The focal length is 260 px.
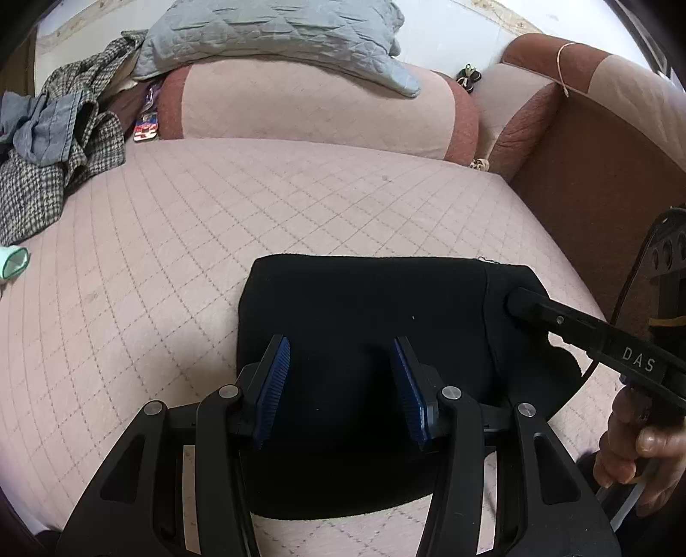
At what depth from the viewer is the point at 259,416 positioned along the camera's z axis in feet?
0.227

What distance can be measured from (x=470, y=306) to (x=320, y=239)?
0.180 meters

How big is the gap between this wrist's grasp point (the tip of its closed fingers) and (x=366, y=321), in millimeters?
24

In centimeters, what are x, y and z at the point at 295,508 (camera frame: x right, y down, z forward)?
(-2.1, 11.0, 9.3)

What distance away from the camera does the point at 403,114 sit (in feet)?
1.594

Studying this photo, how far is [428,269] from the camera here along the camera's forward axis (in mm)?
163

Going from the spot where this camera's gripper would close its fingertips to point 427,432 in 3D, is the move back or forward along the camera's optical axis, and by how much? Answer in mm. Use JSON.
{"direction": "back", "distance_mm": 66}

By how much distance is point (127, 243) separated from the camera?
0.231m

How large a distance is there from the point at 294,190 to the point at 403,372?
30.4 cm

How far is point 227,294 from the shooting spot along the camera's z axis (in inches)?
8.58

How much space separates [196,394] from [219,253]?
0.144 metres

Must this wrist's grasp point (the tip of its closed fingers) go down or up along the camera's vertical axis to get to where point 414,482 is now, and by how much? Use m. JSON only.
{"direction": "down", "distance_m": 0.062}

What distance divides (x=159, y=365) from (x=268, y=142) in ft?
1.484

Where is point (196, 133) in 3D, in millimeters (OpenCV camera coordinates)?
(-320, -331, 463)

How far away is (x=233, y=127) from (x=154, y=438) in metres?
0.591

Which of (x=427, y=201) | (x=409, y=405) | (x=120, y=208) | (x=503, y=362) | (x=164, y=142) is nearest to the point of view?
(x=409, y=405)

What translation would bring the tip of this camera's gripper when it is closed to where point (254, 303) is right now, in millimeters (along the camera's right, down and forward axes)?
(-53, -21, 28)

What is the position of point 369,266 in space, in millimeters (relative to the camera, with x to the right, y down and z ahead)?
(19, -9, 168)

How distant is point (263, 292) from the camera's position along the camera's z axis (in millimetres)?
162

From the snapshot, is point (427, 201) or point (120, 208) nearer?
point (120, 208)

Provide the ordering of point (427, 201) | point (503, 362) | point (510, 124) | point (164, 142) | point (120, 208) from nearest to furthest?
point (503, 362), point (120, 208), point (427, 201), point (164, 142), point (510, 124)

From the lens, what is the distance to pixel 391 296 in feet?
0.504

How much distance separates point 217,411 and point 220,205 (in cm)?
29.0

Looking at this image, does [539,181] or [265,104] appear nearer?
[265,104]

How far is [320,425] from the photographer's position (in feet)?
0.363

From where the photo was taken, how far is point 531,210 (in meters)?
0.543

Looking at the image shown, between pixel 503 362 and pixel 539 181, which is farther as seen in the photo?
pixel 539 181
